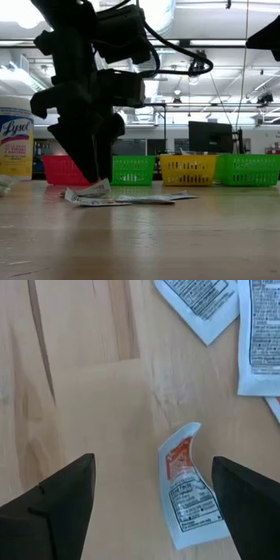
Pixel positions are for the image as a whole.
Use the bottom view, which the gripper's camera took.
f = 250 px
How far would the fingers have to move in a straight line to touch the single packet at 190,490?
The gap between the jaw tips and the single packet at 190,490 is about 2.9 centimeters.
